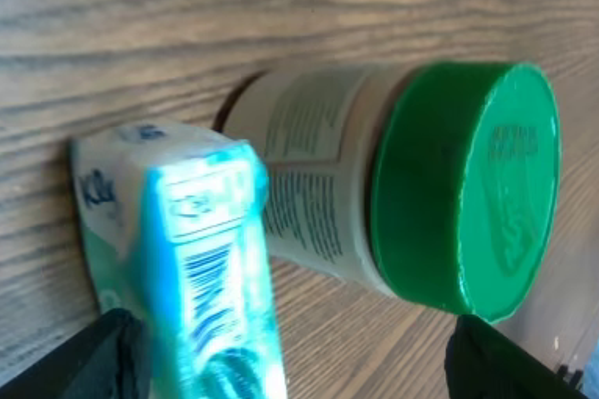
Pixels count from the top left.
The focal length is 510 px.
Tell me: does a rightward step of the gripper take it toward the green lid?
Answer:
yep
The small Kleenex tissue pack stays where it is. Does the green lid need to be moved left or right to reach it?
Answer:
left
If we drive the gripper forward 50 millimeters, do the fingertips stop short of the point where they'd be even with the green lid?
Answer:
nope
If the gripper moves 30 millimeters forward, will its fingertips overshoot the small Kleenex tissue pack?
Answer:
yep
